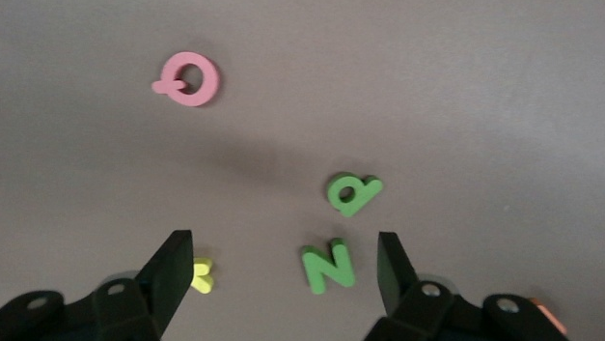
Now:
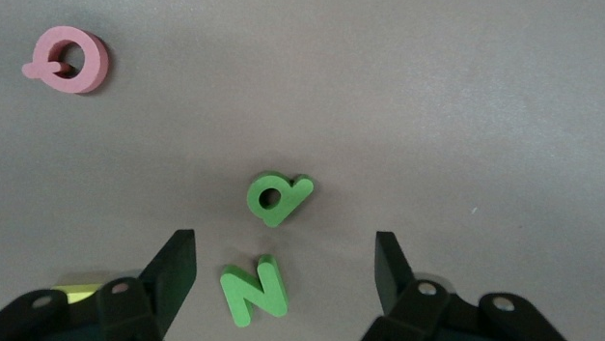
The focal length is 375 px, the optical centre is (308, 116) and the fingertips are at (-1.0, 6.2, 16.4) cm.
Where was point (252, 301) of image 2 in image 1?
[327, 274]
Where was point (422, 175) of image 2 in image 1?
[466, 179]
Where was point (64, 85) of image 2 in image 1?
[185, 99]
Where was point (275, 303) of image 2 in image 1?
[345, 277]
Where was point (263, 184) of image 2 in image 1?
[342, 183]
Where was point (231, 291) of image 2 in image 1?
[310, 266]
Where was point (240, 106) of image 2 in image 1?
[324, 119]
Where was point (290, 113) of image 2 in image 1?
[365, 126]
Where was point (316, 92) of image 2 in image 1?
[386, 110]
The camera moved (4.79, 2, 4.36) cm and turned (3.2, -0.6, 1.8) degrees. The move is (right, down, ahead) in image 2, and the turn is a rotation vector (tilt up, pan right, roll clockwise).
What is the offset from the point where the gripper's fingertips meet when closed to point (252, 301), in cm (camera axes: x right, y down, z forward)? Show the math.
In image 1: (327, 274)
Lens distortion: small
Corrected for the turn = (327, 274) rotated by (-3.2, 0.6, -1.8) degrees = (337, 299)
Parallax in x = 337 - 252 = 85 px
Pixels from centre = 337 - 308 = 29 px
Depth = (focal length * move right - pixels from centre * move ahead) / parallax = (375 * 4.79 - 29 * 4.36) / 85 = (1796.25 - 126.44) / 85 = 1669.81 / 85 = 19.6 cm
Right of the camera = (x - centre x) * depth / focal length = (252 - 308) * 19.6 / 375 = -2.9 cm
Down from the camera = (y - centre y) * depth / focal length = (301 - 116) * 19.6 / 375 = 9.7 cm
From the fingertips = (right, down, depth) - fingertips = (-2.9, 9.7, 19.6) - (-1.0, 6.2, 16.4) = (-1.9, 3.5, 3.2) cm
Between the fingers? no
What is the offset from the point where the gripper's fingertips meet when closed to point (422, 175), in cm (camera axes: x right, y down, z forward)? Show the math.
In image 1: (466, 179)
Lens distortion: small
Corrected for the turn = (466, 179) rotated by (-3.2, 0.6, -1.8) degrees = (475, 196)
Parallax in x = 475 - 422 = 53 px
Pixels from centre = 475 - 308 = 167 px
Depth = (focal length * move right - pixels from centre * move ahead) / parallax = (375 * 4.79 - 167 * 4.36) / 53 = (1796.25 - 728.12) / 53 = 1068.13 / 53 = 20.2 cm
Right of the camera = (x - centre x) * depth / focal length = (422 - 308) * 20.2 / 375 = 6.1 cm
Down from the camera = (y - centre y) * depth / focal length = (175 - 116) * 20.2 / 375 = 3.2 cm
From the fingertips = (right, down, depth) - fingertips = (6.1, 3.2, 20.2) - (-1.0, 6.2, 16.4) = (7.1, -3.0, 3.8) cm
Between the fingers? no
